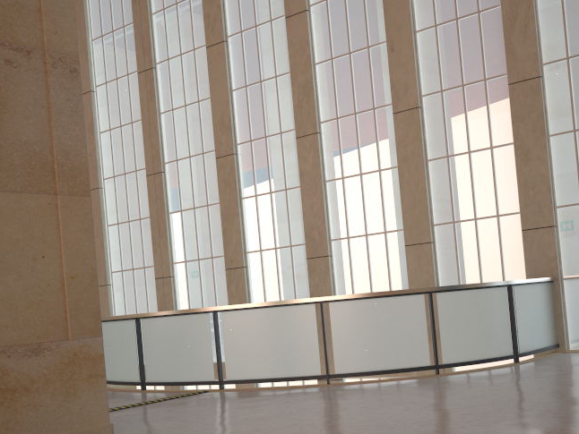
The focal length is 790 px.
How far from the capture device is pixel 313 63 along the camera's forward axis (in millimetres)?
22946

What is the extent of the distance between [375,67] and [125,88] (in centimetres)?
1046

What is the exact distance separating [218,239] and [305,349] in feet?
33.0

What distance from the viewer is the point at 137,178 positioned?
91.3ft

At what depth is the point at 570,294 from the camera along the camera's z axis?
17968 millimetres

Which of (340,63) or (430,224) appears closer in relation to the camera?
(430,224)

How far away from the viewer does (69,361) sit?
11.2m

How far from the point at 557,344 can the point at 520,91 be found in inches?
237

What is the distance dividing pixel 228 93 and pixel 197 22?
2841mm

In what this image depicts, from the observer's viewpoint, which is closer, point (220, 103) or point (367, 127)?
point (367, 127)

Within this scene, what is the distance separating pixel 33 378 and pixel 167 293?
15813mm

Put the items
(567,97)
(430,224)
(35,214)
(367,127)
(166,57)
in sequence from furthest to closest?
(166,57) → (367,127) → (430,224) → (567,97) → (35,214)

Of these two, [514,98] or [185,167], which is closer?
[514,98]

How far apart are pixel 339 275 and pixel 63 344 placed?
11963 mm

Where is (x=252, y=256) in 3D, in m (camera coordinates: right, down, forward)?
(-1.13, 1.21, 24.35)

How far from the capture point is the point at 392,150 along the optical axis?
2124 centimetres

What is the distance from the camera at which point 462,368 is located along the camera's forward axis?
1966cm

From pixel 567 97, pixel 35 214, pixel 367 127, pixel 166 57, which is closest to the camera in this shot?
pixel 35 214

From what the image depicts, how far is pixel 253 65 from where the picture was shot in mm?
24529

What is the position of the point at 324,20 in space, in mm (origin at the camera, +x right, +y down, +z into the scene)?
(985, -5509, 22840)

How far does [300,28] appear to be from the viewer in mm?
23183

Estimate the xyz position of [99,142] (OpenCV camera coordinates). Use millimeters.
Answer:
(-6830, -2639, 29238)

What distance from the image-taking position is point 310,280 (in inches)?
893
